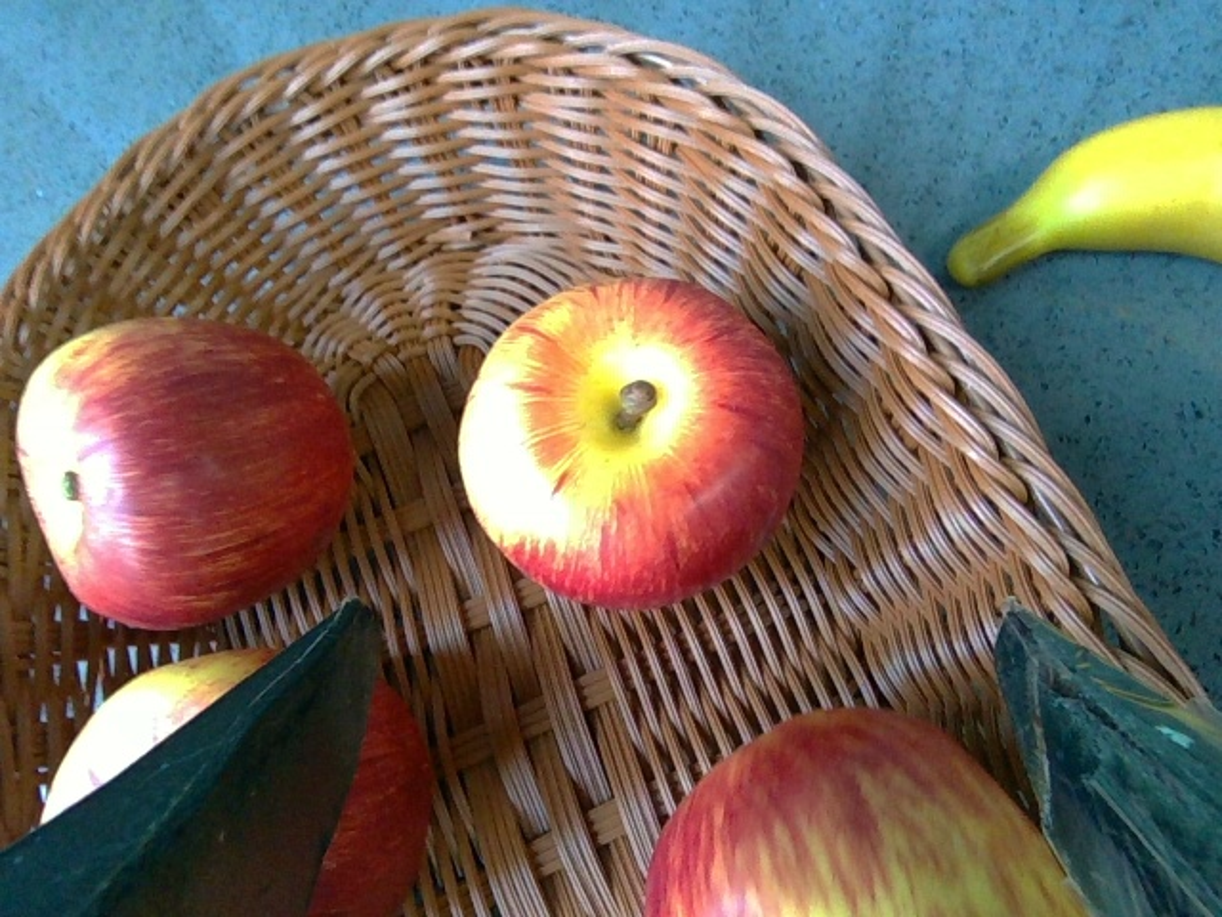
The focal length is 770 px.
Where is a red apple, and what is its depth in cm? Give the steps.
Pixel: (631, 434)
Edges: (459, 443), (802, 443)
Apparent span = 802 - 459 = 343 px
Physical span ≈ 6.9 cm
Depth = focal length * physical span / apparent span = 770 * 6.9 / 343 = 15.5 cm
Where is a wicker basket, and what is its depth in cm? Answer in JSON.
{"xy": [367, 199], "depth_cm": 24.3}
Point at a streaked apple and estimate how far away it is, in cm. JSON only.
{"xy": [854, 812], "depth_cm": 10.7}
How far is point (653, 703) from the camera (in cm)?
19.4
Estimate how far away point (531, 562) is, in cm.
14.9
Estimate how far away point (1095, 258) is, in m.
0.236
